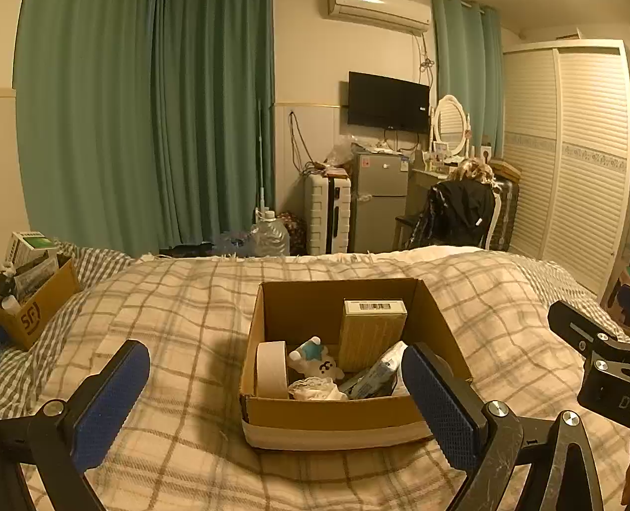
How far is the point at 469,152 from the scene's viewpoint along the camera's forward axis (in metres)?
2.448

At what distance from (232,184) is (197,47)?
3.884ft

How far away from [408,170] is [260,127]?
117.1 centimetres

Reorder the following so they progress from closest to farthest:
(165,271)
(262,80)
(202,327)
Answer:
(202,327)
(165,271)
(262,80)

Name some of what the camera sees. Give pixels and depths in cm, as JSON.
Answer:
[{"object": "tan carton", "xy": [368, 334], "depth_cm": 35.0}, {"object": "plaid bed", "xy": [187, 314], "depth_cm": 41.3}, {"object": "tape roll", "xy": [270, 368], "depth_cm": 30.0}, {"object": "open cardboard box", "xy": [326, 412], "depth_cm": 23.4}, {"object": "small white plush toy", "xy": [319, 361], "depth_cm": 35.1}, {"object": "blue packet", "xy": [373, 376], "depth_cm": 30.3}]

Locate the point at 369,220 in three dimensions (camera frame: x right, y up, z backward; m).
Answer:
(0.393, 0.249, -2.165)

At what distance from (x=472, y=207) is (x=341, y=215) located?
91.9 centimetres

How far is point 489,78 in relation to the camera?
2.266 m

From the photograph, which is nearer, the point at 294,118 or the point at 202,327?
the point at 202,327

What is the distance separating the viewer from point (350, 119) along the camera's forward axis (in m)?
2.220

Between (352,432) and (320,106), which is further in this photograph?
(320,106)

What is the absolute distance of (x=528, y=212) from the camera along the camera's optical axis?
228.5 centimetres

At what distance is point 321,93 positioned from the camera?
7.056ft

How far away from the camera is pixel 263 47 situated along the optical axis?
1933mm

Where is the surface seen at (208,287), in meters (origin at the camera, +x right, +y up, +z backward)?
(-0.181, -0.055, -0.497)

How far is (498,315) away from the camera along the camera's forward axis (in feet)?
1.320

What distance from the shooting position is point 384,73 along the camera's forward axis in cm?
215.5

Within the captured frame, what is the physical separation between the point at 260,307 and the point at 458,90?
9.270 feet
